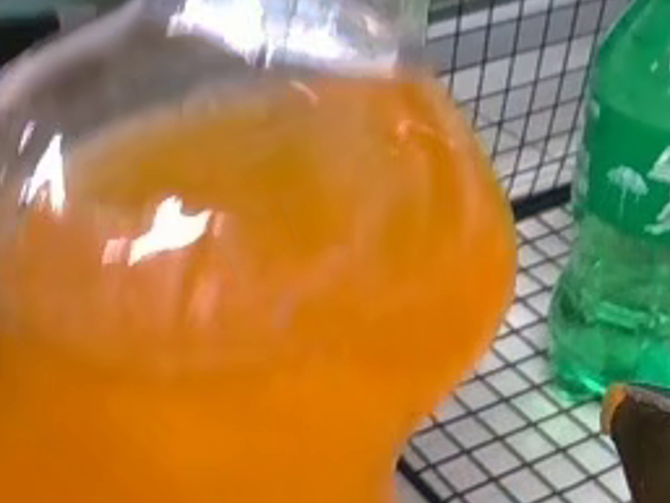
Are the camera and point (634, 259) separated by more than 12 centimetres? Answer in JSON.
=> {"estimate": true}
